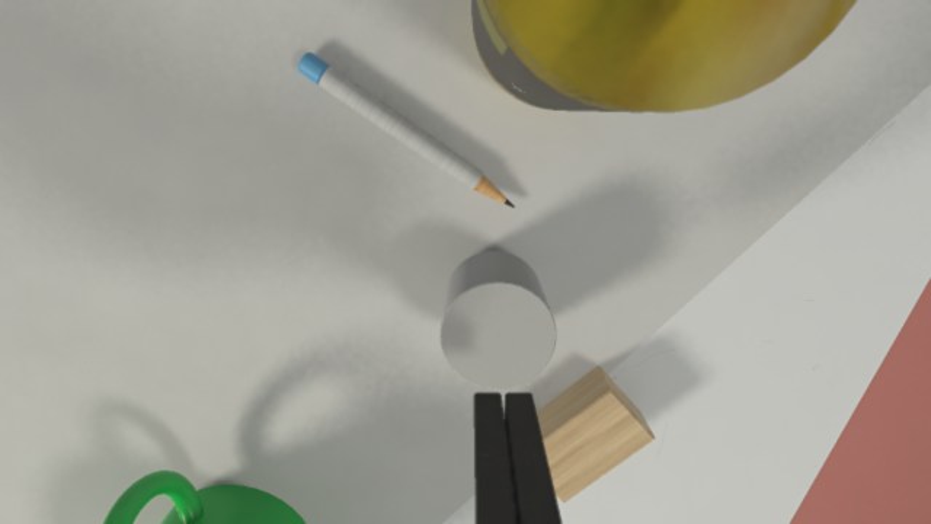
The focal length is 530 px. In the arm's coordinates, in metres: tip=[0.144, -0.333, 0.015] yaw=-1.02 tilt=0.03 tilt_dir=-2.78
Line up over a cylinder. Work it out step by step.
Cylinder: pixel (496, 322)
Spot straight below the gripper: (498, 361)
Offset right in the image: about -0.001 m
Offset up in the image: about 0.016 m
Image right, in the arm's axes = (cos(yaw), sin(yaw)) = (cos(-1.02), sin(-1.02)) = (0.523, -0.852)
Image up, in the arm's axes = (-sin(yaw), cos(yaw)) = (0.852, 0.523)
Move = offset right * image right + offset up * image up = -0.001 * (0.523, -0.852) + 0.016 * (0.852, 0.523) = (0.013, 0.009) m
Target = tip + move = (0.144, -0.333) + (0.013, 0.009) = (0.157, -0.324) m
Length of the move = sqrt(0.013^2 + 0.009^2) = 0.016 m
Already lined up (within 0.02 m)? 0.016 < 0.02, so yes
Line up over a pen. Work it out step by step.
Pen: pixel (397, 127)
Spot straight below the gripper: (498, 361)
Offset right in the image: about -0.038 m
Offset up in the image: about 0.084 m
Image right, in the arm's axes = (cos(yaw), sin(yaw)) = (cos(-1.02), sin(-1.02)) = (0.523, -0.852)
Image up, in the arm's axes = (-sin(yaw), cos(yaw)) = (0.852, 0.523)
Move = offset right * image right + offset up * image up = -0.038 * (0.523, -0.852) + 0.084 * (0.852, 0.523) = (0.052, 0.076) m
Target = tip + move = (0.144, -0.333) + (0.052, 0.076) = (0.196, -0.257) m
Length of the move = sqrt(0.052^2 + 0.076^2) = 0.092 m
Already lined up (within 0.02 m)? 0.092 >= 0.02, so no
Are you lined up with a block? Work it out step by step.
Block: pixel (589, 433)
Spot straight below the gripper: (498, 361)
Offset right in the image: about 0.041 m
Offset up in the image: about -0.044 m
Image right, in the arm's axes = (cos(yaw), sin(yaw)) = (cos(-1.02), sin(-1.02)) = (0.523, -0.852)
Image up, in the arm's axes = (-sin(yaw), cos(yaw)) = (0.852, 0.523)
Move = offset right * image right + offset up * image up = 0.041 * (0.523, -0.852) + (-0.044) * (0.852, 0.523) = (-0.016, -0.058) m
Target = tip + move = (0.144, -0.333) + (-0.016, -0.058) = (0.128, -0.391) m
Length of the move = sqrt((-0.016)^2 + (-0.058)^2) = 0.060 m
Lined up (within 0.02 m)? 0.060 >= 0.02, so no
